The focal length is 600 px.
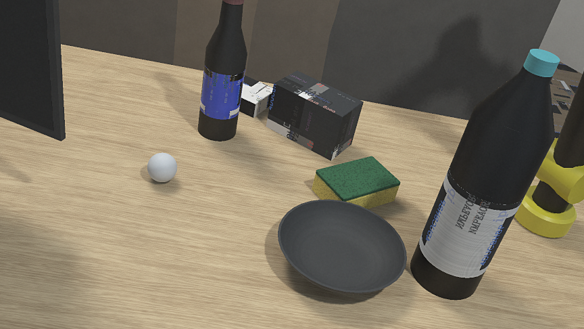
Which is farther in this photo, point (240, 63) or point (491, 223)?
point (240, 63)

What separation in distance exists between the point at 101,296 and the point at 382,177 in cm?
41.4

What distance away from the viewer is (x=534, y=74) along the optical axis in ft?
1.926

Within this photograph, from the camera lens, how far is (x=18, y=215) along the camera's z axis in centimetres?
71.8

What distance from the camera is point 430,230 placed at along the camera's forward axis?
0.714m

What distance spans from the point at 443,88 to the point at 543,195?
1.802 feet

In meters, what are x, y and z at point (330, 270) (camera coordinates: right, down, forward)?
(0.048, 0.130, 0.731)

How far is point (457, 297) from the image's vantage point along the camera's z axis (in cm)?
73.1

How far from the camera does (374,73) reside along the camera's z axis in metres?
1.349

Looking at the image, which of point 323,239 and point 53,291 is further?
point 323,239

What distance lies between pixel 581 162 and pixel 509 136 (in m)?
0.268

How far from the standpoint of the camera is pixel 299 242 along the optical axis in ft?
2.477

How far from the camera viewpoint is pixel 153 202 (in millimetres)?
779

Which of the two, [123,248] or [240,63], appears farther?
[240,63]

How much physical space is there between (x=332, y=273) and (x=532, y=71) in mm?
325

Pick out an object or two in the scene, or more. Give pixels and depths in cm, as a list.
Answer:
- bottle (224, 74): 85.0 cm
- bowl (342, 246): 76.9 cm
- sponge (357, 183): 83.2 cm

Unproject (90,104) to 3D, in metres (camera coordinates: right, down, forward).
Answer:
(-0.316, -0.094, 0.936)

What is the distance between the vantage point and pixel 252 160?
894 mm
